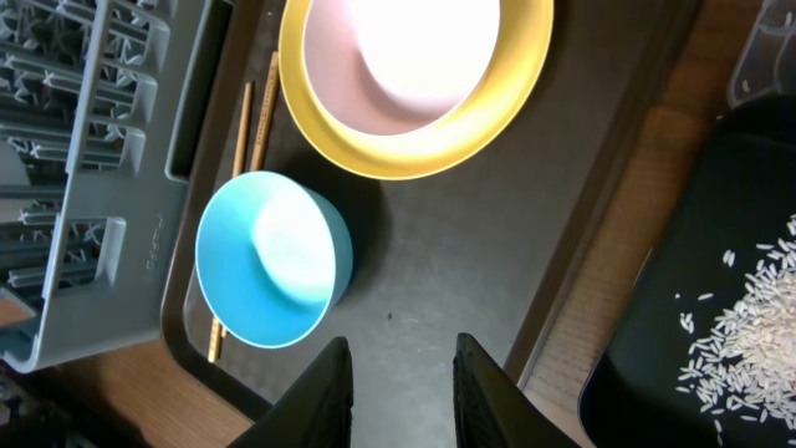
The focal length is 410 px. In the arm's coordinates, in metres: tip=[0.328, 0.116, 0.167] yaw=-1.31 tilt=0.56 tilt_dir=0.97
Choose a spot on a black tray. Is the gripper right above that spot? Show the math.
Black tray: pixel (736, 209)
Going straight down, the gripper lands at: (499, 273)
Offset right in the image ~ 0.121 m
Offset up in the image ~ 0.040 m
Image right, in the arm's axes = (cos(yaw), sin(yaw)) = (cos(-1.31), sin(-1.31)) = (0.258, -0.966)
Image up, in the arm's axes = (-sin(yaw), cos(yaw)) = (0.966, 0.258)
Move = offset right * image right + offset up * image up = 0.121 * (0.258, -0.966) + 0.040 * (0.966, 0.258) = (0.070, -0.107) m
Goal = tip + move = (0.328, 0.116) + (0.070, -0.107) = (0.398, 0.009) m
Distance to move = sqrt(0.070**2 + (-0.107)**2) = 0.128 m
Lined up (within 0.02 m)? 0.128 >= 0.02, so no
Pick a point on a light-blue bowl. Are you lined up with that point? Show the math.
Light-blue bowl: pixel (275, 250)
Going straight down, the gripper lands at: (499, 273)
Offset right in the image ~ -0.174 m
Offset up in the image ~ 0.009 m
Image right, in the arm's axes = (cos(yaw), sin(yaw)) = (cos(-1.31), sin(-1.31)) = (0.258, -0.966)
Image up, in the arm's axes = (-sin(yaw), cos(yaw)) = (0.966, 0.258)
Move = offset right * image right + offset up * image up = -0.174 * (0.258, -0.966) + 0.009 * (0.966, 0.258) = (-0.036, 0.170) m
Goal = tip + move = (0.328, 0.116) + (-0.036, 0.170) = (0.292, 0.286) m
Distance to move = sqrt((-0.036)**2 + 0.170**2) = 0.174 m
Lined up (within 0.02 m)? 0.174 >= 0.02, so no
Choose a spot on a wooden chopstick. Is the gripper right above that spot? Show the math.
Wooden chopstick: pixel (271, 82)
Going straight down, the gripper lands at: (499, 273)
Offset right in the image ~ -0.172 m
Offset up in the image ~ 0.140 m
Image right, in the arm's axes = (cos(yaw), sin(yaw)) = (cos(-1.31), sin(-1.31)) = (0.258, -0.966)
Image up, in the arm's axes = (-sin(yaw), cos(yaw)) = (0.966, 0.258)
Move = offset right * image right + offset up * image up = -0.172 * (0.258, -0.966) + 0.140 * (0.966, 0.258) = (0.091, 0.202) m
Goal = tip + move = (0.328, 0.116) + (0.091, 0.202) = (0.419, 0.318) m
Distance to move = sqrt(0.091**2 + 0.202**2) = 0.222 m
Lined up (within 0.02 m)? 0.222 >= 0.02, so no
